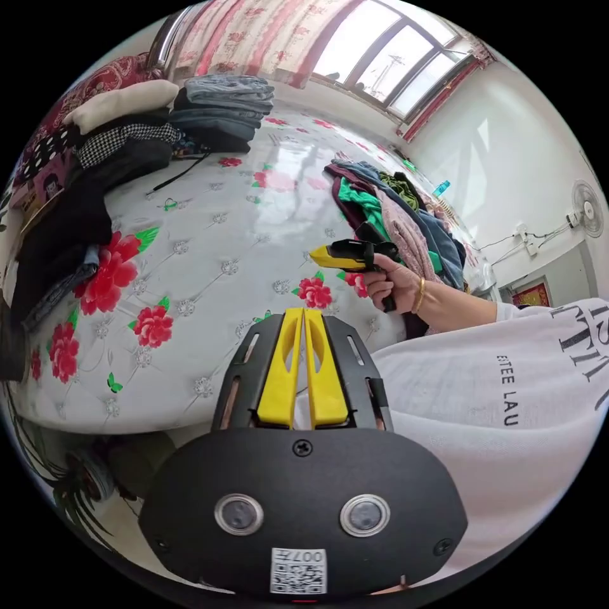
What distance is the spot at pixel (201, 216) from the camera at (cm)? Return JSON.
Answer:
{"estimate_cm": 34.6}
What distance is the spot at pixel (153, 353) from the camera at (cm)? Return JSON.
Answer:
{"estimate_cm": 22.8}
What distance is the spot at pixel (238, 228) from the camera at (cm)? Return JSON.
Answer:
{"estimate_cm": 37.2}
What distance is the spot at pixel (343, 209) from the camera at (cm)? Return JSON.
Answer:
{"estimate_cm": 53.0}
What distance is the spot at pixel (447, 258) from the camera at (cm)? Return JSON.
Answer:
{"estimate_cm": 51.2}
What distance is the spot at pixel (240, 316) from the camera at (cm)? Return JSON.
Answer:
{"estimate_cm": 31.1}
